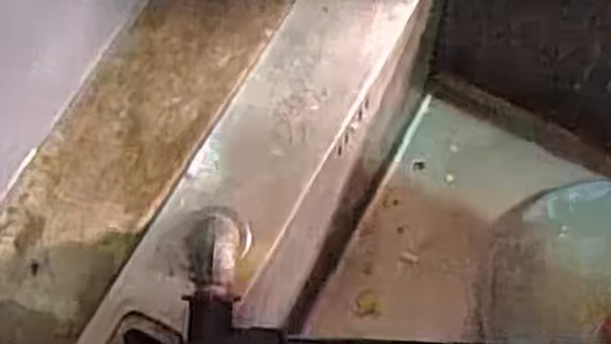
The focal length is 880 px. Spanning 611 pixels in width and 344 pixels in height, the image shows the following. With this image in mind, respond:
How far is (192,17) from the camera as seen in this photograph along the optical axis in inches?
24.01

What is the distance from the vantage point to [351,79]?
589 millimetres

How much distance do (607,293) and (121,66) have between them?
1.401ft

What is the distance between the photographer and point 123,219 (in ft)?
1.842

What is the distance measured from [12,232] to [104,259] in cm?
6.0

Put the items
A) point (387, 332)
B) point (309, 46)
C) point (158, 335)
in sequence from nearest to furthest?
point (158, 335)
point (309, 46)
point (387, 332)

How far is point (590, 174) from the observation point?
0.765m

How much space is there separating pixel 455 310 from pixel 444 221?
79mm

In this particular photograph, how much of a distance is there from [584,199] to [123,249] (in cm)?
39.7

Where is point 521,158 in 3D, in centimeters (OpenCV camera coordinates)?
(19.3, -1.2, 77.6)

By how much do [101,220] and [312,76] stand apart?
0.164 meters

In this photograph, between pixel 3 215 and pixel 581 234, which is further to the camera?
pixel 581 234

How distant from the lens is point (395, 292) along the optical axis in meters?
0.744

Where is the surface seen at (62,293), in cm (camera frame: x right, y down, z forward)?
(-14.7, 7.4, 55.0)

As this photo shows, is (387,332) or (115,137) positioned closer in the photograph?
(115,137)

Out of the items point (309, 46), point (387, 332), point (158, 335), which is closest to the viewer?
point (158, 335)

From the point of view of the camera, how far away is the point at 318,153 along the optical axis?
1.881ft

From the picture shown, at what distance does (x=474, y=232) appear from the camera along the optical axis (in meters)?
0.755

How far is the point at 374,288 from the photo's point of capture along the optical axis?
0.748 m

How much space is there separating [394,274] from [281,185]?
22.1 cm

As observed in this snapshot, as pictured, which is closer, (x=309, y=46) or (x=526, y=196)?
(x=309, y=46)

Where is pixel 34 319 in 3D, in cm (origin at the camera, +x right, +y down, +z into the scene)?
(-16.1, 8.8, 54.5)

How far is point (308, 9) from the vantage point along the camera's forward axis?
1.994ft
